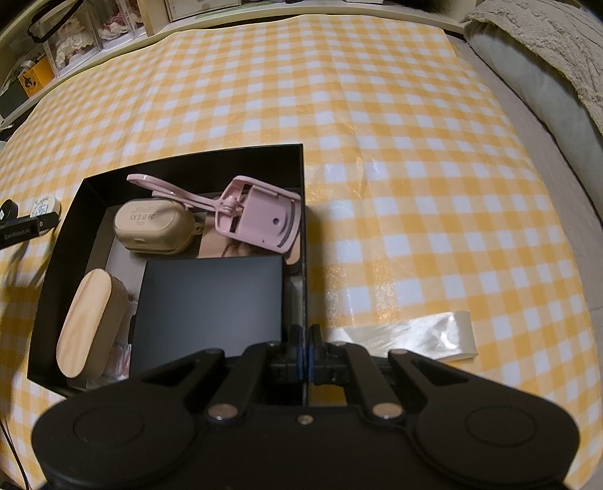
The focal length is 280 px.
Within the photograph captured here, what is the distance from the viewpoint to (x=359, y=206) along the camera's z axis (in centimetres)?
23.1

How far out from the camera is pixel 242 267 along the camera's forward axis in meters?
0.167

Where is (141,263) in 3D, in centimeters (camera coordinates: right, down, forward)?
(-14.2, -0.1, 21.3)

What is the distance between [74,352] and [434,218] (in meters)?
0.303

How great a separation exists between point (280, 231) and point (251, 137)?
138 millimetres

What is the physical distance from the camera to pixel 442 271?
0.206 m

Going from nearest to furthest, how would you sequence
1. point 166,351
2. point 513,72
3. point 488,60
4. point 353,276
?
point 166,351, point 353,276, point 513,72, point 488,60

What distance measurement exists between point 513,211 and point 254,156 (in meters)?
0.248

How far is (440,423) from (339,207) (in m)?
0.200

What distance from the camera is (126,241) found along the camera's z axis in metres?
0.196

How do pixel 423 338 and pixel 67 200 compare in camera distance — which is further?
pixel 67 200

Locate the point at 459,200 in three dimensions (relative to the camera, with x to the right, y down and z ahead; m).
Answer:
(0.141, -0.060, 0.232)

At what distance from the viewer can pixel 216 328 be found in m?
0.151

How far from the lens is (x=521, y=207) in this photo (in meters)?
0.228

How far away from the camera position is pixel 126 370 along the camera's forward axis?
0.557 feet

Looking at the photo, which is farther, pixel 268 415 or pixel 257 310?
pixel 257 310

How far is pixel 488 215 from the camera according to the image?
22.6 centimetres

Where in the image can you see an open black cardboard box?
[298, 181]
